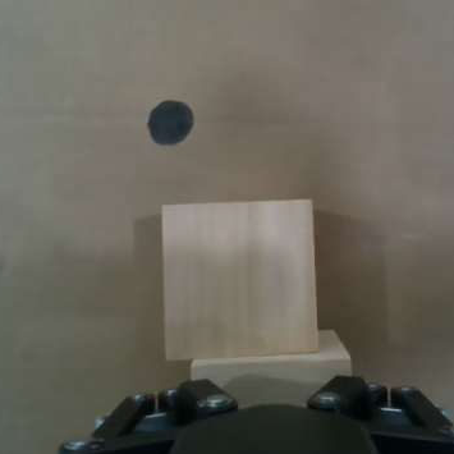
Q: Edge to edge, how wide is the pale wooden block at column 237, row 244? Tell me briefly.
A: Just about 4.9 centimetres.
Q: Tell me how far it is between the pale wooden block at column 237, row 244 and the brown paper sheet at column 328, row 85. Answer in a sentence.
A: It comes to 12.9 centimetres.
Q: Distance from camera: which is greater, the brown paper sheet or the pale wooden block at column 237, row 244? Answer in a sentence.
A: That's the brown paper sheet.
